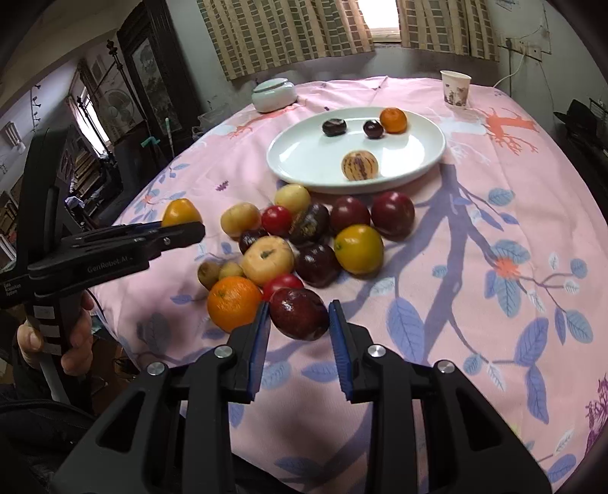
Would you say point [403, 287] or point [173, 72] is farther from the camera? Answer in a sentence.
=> I think point [173, 72].
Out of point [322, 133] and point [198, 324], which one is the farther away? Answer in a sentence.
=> It's point [322, 133].
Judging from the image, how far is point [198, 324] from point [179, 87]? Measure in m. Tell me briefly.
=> Around 1.824 meters.
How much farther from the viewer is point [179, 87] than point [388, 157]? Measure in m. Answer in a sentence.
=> The gap is 0.961 meters.
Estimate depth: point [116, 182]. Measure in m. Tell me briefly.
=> About 2.446 meters from the camera.
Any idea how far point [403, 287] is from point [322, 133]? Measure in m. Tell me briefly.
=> Roughly 0.312 meters in a straight line.
